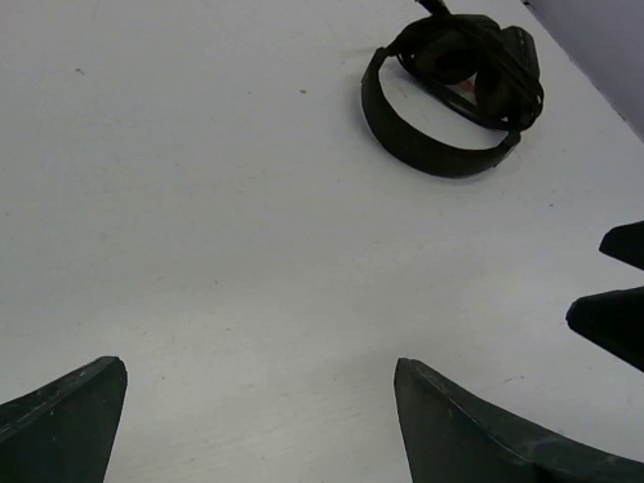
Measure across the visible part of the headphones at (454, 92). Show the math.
Real size ≈ 16.8 cm
Edge pixels: (370, 63), (533, 121)
Apparent size = √((533 - 370)² + (121 - 63)²) = 173 px
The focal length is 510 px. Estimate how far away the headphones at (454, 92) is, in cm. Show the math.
Distance from the camera = focal length × real size / apparent size = 510 × 16.8 / 173 = 49.5 cm
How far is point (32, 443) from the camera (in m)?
0.098
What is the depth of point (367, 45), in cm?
55.4
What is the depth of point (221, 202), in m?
0.411
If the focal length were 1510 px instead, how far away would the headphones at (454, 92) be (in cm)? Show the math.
Distance from the camera = focal length × real size / apparent size = 1510 × 16.8 / 173 = 146.6 cm
